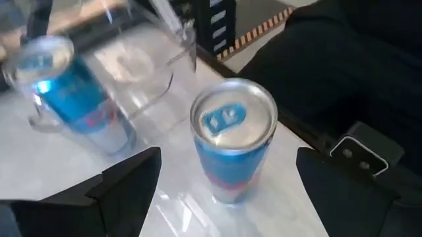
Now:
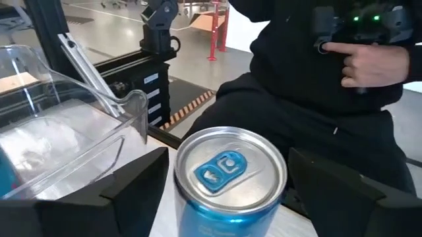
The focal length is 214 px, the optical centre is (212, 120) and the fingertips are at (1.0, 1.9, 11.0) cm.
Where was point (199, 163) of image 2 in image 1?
[208, 110]
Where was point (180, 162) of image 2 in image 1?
[196, 108]
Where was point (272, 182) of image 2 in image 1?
[263, 129]
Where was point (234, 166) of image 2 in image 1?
[234, 115]
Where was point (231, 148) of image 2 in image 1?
[236, 101]
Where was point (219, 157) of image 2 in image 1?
[224, 108]
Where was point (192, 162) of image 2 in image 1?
[204, 109]
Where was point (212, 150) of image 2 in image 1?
[221, 101]
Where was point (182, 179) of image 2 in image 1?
[194, 121]
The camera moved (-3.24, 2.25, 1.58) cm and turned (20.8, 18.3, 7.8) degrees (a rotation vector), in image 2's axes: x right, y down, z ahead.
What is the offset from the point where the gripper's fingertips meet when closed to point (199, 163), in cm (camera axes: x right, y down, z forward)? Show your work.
In image 1: (208, 110)
Lens distortion: small
Corrected for the turn = (208, 110) rotated by (-20.8, -18.3, -7.8) degrees = (138, 198)
Disparity in x = 138 − 199 = -61 px
Pixels from centre = 138 − 212 = -74 px
Depth = (focal length × move right − pixels from centre × move ahead) / disparity = (214 × (-3.24) − (-74) × 1.58) / (-61) = (-693.36 − (-116.92)) / (-61) = -576.44 / (-61) = 9.4 cm
Right of the camera = (x − centre x) × depth / focal length = (199 − 212) × 9.4 / 214 = -0.6 cm
Down from the camera = (y − centre y) × depth / focal length = (163 − 120) × 9.4 / 214 = 1.9 cm
From the fingertips = (right, down, depth) − fingertips = (-0.6, 1.9, 9.4) − (1.0, 1.9, 11.0) = (-1.6, 0.0, -1.6) cm
Between the fingers? yes
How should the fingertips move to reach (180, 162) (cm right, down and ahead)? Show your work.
In image 1: (196, 108)
Lens distortion: small
Corrected for the turn = (196, 108) rotated by (-20.8, -18.3, -7.8) degrees = (124, 199)
Disparity in x = 124 − 180 = -56 px
Pixels from centre = 124 − 212 = -88 px
Depth = (focal length × move right − pixels from centre × move ahead) / disparity = (214 × (-3.24) − (-88) × 1.58) / (-56) = (-693.36 − (-139.04)) / (-56) = -554.32 / (-56) = 9.9 cm
Right of the camera = (x − centre x) × depth / focal length = (180 − 212) × 9.9 / 214 = -1.5 cm
Down from the camera = (y − centre y) × depth / focal length = (162 − 120) × 9.9 / 214 = 1.9 cm
From the fingertips = (right, down, depth) − fingertips = (-1.5, 1.9, 9.9) − (1.0, 1.9, 11.0) = (-2.5, 0.0, -1.1) cm
Between the fingers? maybe
